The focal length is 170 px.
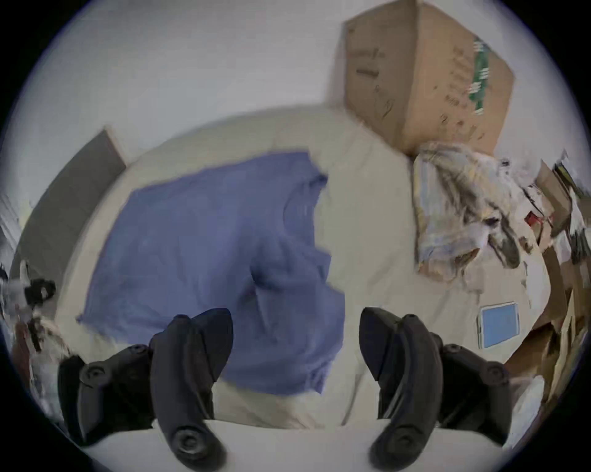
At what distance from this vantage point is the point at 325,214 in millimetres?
311

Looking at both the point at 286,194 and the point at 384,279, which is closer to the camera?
the point at 384,279

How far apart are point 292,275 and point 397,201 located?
0.259 metres

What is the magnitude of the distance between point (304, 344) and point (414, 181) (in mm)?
404

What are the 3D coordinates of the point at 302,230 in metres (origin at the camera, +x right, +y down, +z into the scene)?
(0.011, -0.011, 0.294)

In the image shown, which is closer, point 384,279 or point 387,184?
point 384,279

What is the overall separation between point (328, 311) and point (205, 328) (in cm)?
18.1

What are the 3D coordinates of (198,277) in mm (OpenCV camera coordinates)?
(-161, 68, 257)

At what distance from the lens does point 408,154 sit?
0.427 metres

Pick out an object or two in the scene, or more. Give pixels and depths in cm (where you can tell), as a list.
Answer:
- shirt [198,249]: 28.8 cm
- crumpled patterned cloth [457,207]

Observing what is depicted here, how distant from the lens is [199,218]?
332mm

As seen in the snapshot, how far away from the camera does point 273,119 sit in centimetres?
64.0

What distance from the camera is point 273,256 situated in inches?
10.38

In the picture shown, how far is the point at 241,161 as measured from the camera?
1.433ft

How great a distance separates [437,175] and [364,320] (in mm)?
411

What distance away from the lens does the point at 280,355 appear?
0.186 m

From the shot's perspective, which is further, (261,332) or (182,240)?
(182,240)

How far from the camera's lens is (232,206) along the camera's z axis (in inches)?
13.41
